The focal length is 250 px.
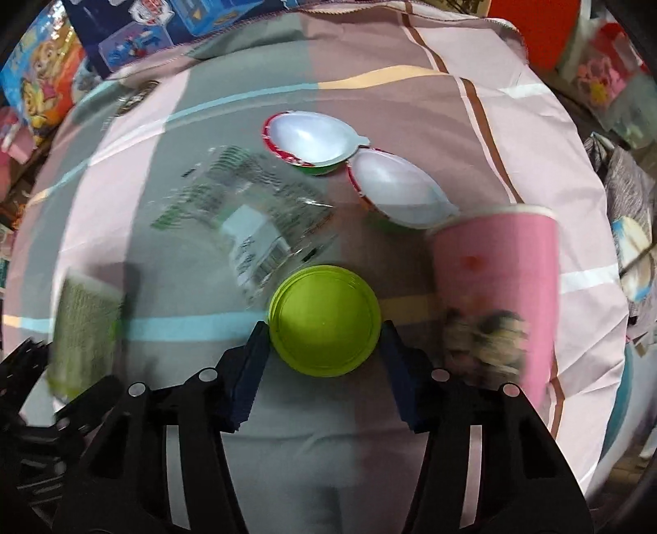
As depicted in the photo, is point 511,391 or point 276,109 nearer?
point 511,391

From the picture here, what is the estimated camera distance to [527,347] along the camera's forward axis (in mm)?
70

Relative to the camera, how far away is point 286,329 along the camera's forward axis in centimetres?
12.2

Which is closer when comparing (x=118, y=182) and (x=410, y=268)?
(x=410, y=268)

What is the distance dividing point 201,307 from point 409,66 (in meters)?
0.26

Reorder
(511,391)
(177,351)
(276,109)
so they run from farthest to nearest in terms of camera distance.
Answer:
1. (276,109)
2. (177,351)
3. (511,391)

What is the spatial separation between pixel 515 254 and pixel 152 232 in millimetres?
212

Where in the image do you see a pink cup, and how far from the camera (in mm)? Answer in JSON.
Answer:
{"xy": [498, 296], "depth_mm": 76}

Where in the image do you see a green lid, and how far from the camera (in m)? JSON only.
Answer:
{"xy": [323, 321], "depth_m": 0.123}

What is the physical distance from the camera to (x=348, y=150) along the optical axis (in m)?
0.14

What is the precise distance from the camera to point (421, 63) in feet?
0.61

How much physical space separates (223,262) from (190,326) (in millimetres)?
44

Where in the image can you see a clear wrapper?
[246, 213]

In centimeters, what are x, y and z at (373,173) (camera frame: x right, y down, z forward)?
(2.8, -5.3, 13.7)

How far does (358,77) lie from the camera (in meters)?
0.19

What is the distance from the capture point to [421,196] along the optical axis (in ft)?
0.44

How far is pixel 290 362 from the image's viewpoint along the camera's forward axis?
0.380 feet

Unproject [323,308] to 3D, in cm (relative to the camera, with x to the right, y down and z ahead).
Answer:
(-0.1, 2.2, 12.4)

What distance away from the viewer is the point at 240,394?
0.246 ft

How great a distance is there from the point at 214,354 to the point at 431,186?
0.522 feet
